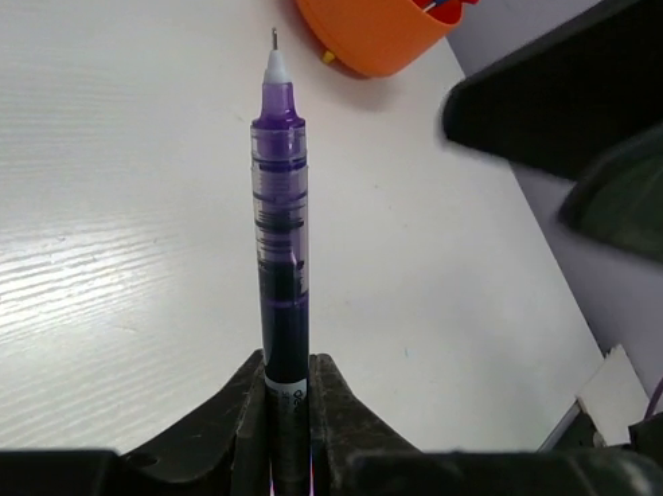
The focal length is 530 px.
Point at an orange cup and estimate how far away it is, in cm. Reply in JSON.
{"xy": [370, 22], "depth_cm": 43.5}
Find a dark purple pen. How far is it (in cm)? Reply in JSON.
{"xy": [277, 132], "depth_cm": 8.6}
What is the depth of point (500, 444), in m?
0.450
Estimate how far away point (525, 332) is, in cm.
54.8
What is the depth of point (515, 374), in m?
0.506
